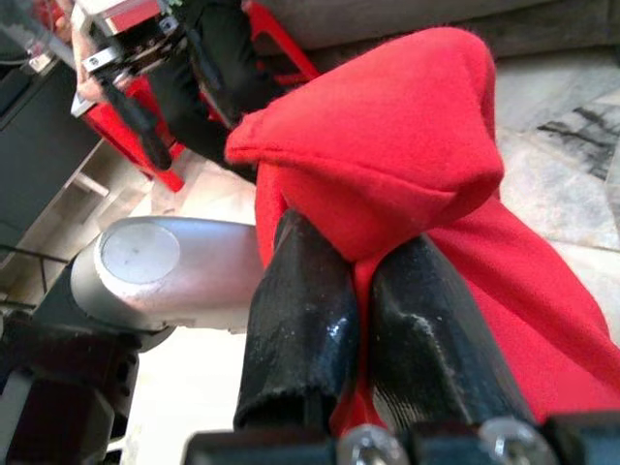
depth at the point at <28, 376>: 20.6 cm.
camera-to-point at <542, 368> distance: 9.7 cm.
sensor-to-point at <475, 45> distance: 6.9 cm.
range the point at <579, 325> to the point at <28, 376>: 24.9 cm.
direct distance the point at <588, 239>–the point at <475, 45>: 88.9 cm.
